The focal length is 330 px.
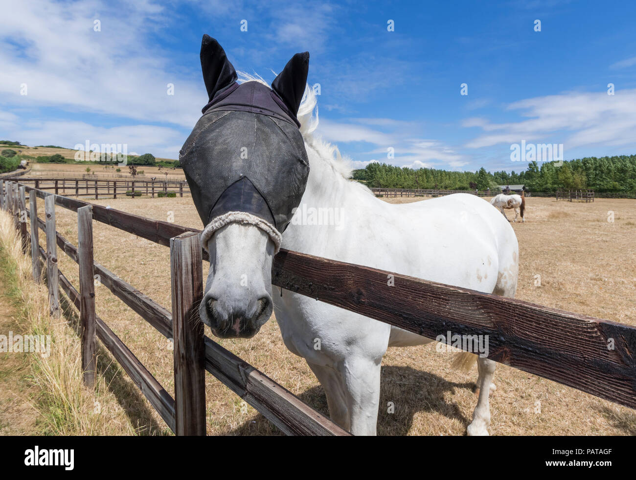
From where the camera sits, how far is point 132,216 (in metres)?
2.84

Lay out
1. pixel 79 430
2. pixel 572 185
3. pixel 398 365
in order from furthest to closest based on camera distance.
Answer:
pixel 572 185 > pixel 398 365 > pixel 79 430

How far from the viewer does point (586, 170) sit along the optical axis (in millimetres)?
70750

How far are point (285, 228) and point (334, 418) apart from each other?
1939mm

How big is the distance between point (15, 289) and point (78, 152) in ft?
49.7

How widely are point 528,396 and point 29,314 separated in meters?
6.78

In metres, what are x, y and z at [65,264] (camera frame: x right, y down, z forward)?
(-6.95, 0.67, 9.12)

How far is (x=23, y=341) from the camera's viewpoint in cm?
431

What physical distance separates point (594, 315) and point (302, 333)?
6.84m

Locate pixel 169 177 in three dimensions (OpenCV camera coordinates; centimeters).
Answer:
(-2930, -1231, 6538)

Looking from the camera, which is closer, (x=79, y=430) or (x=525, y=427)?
(x=79, y=430)

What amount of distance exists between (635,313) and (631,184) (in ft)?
248

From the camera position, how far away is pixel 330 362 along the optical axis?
90.6 inches

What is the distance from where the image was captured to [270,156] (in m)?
1.46

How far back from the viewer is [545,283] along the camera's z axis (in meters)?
8.01

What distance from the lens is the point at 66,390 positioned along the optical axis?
3.08m

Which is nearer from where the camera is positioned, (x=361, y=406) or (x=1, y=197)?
(x=361, y=406)

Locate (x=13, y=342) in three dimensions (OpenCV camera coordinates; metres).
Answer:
(-4.00, 1.34, 4.35)

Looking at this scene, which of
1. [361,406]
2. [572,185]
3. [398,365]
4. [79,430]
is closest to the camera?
[361,406]

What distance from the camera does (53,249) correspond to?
4836 mm

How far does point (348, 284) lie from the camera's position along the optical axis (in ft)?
4.56

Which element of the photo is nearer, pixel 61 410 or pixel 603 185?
pixel 61 410

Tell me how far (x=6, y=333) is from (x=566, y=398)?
7.45 metres
